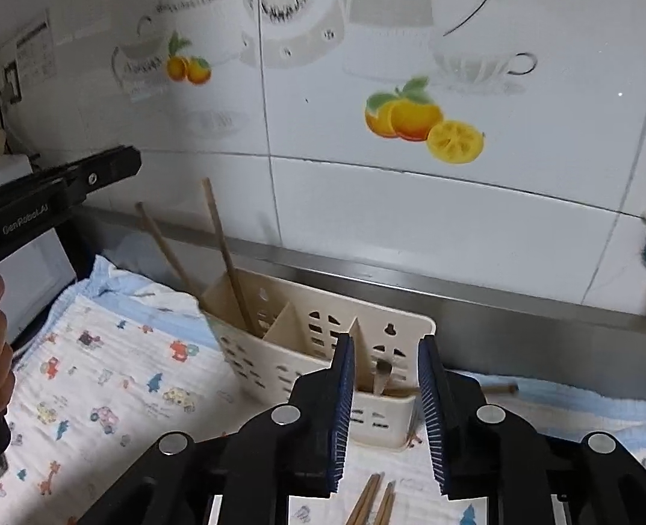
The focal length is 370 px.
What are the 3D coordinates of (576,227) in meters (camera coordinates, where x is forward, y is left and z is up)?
(0.267, -0.219, 0.030)

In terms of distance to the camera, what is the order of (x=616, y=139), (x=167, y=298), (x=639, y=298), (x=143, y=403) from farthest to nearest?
(x=167, y=298)
(x=143, y=403)
(x=639, y=298)
(x=616, y=139)

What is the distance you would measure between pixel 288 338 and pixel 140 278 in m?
0.32

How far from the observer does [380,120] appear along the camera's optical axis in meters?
0.29

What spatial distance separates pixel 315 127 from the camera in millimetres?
318

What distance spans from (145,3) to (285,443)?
0.43 m

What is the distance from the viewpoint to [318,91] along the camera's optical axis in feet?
0.97

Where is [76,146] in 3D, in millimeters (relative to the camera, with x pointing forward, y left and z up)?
(489, 415, 182)

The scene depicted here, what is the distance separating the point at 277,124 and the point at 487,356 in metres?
0.32

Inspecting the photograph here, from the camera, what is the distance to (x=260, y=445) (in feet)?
0.23

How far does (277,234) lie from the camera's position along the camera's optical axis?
41.5cm

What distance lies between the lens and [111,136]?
439 millimetres

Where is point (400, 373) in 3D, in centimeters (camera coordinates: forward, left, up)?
(32.8, -6.9, -10.4)

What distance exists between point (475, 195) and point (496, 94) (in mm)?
91

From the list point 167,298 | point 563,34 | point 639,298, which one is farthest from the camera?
point 167,298

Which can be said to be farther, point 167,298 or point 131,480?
point 167,298

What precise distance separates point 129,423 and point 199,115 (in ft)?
1.17

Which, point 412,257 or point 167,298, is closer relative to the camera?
point 412,257

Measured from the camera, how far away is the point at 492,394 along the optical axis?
358 millimetres

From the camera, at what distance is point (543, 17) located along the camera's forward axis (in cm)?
18.5

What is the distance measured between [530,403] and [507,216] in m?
0.22

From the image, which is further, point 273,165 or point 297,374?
point 273,165

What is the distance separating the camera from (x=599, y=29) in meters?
0.17
